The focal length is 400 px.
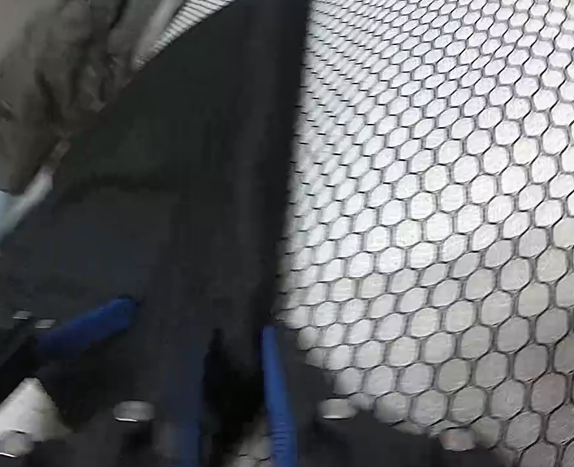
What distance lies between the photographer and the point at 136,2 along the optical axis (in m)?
0.566

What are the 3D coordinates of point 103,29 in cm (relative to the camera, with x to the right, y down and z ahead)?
(-31.1, -36.3, 58.4)

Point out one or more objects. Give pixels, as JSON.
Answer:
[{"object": "pants", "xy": [199, 190]}]

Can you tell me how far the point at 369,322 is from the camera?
119mm

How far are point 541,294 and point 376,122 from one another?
9.2 cm

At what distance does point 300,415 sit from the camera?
0.253 feet

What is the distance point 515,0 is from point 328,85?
0.101 m

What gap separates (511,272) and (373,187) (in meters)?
0.059

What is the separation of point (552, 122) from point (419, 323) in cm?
7.7

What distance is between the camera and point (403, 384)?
0.340ft

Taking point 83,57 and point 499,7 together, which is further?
point 83,57

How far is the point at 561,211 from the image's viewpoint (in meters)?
0.095

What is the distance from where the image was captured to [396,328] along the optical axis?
11.2 cm

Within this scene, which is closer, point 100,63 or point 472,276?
point 472,276

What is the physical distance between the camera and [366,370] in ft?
0.368

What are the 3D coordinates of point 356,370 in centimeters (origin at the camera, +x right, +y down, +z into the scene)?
(2.2, 4.1, 11.5)

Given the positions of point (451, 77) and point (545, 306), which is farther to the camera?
point (451, 77)

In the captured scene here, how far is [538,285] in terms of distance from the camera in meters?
0.091
